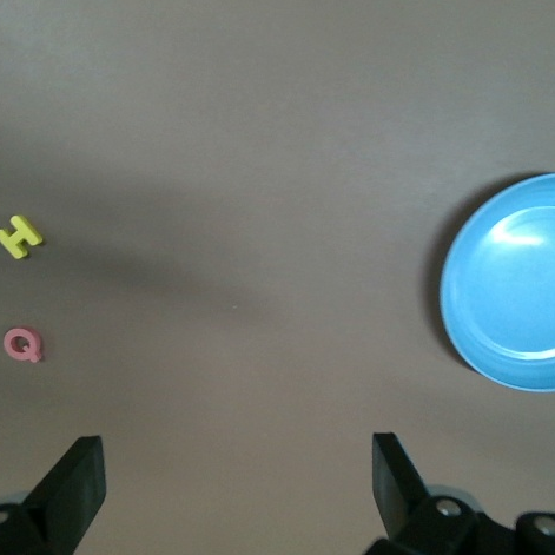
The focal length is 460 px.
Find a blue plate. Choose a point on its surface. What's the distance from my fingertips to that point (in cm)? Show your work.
Where the fingertips would meet: at (239, 440), depth: about 16.4 cm
Blue plate: at (543, 278), depth: about 41.3 cm
Ahead = object depth - fingertip depth = 41.3 - 16.4 = 24.9 cm
Right of the fingertips: about 26.1 cm
Down from the fingertips: about -5.6 cm
Straight-line distance = sqrt(ahead^2 + right^2 + down^2) = sqrt(24.9^2 + 26.1^2 + (-5.6)^2) = 36.5 cm
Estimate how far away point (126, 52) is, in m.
0.388
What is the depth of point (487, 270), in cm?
41.1
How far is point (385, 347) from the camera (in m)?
0.436
